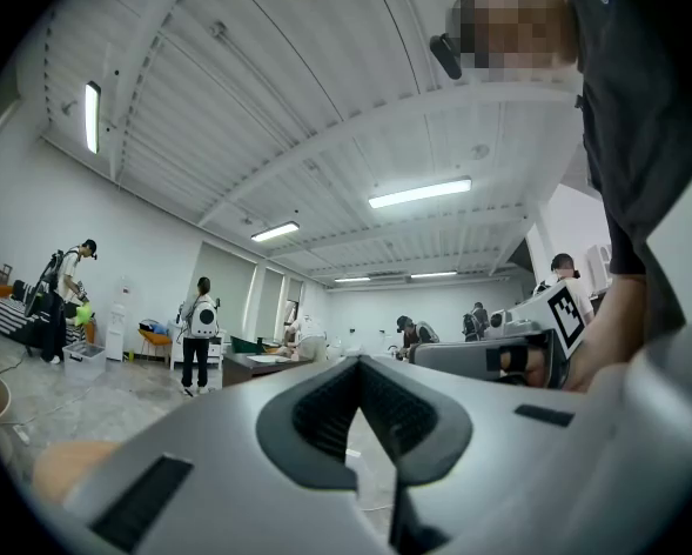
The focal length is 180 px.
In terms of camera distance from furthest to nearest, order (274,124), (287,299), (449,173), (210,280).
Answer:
(287,299) > (210,280) > (449,173) > (274,124)

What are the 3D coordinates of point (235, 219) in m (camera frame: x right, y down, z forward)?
(-2.155, -1.115, 3.067)

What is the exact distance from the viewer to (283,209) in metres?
2.77

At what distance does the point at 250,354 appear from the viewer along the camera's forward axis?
64.38 inches

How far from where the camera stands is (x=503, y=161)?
1362mm

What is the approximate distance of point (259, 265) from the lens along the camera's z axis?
14.645 feet

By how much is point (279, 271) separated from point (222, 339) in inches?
96.03

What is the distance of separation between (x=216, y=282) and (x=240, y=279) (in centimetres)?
60.9

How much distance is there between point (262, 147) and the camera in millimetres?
1612

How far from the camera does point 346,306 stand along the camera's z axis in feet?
19.20

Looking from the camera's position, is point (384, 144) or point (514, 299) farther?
point (514, 299)

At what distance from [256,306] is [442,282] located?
5.02m

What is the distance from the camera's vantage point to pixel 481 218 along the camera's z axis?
88.80 inches

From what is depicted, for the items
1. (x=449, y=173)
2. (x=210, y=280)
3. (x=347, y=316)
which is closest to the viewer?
(x=449, y=173)

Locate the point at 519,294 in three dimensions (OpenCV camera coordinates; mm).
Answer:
(4772, 513, 3667)

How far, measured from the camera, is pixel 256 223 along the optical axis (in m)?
3.22

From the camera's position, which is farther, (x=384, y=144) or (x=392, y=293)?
(x=392, y=293)

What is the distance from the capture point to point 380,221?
2.93 metres

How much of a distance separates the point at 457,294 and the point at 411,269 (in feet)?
5.03

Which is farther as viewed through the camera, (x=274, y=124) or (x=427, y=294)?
(x=427, y=294)

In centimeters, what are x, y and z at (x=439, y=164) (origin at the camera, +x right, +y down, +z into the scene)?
(105.1, -127.9, 163.7)

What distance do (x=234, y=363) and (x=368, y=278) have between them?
424.6 centimetres

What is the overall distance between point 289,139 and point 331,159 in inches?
20.02
